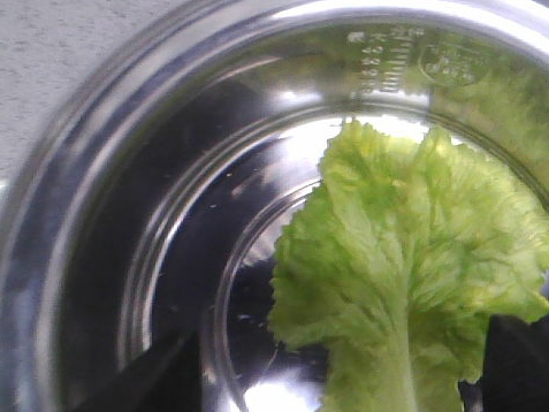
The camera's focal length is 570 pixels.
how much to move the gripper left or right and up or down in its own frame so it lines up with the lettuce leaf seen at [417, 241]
right 1.4 inches, down 1.0 inches
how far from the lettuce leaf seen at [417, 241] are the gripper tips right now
5.0 inches
